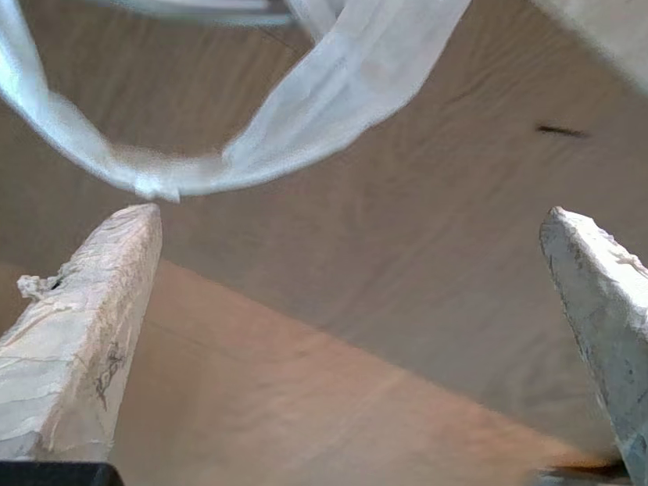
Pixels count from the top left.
depth from camera for the surface at 421,226
[centimetres] No need to be exact. Just the number. 50
depth from camera for the surface at 542,360
[centimetres] No need to be exact. Just the number. 61
depth from camera for the surface at 202,387
[centimetres] No need to be exact. Just the number. 57
depth from camera for the surface at 395,276
[centimetres] No need to be exact. Just the number. 52
depth from camera for the surface at 158,57
[centimetres] No need to be exact. Just the number. 40
depth from camera for the surface at 55,195
[centimetres] No need to be exact. Just the number. 46
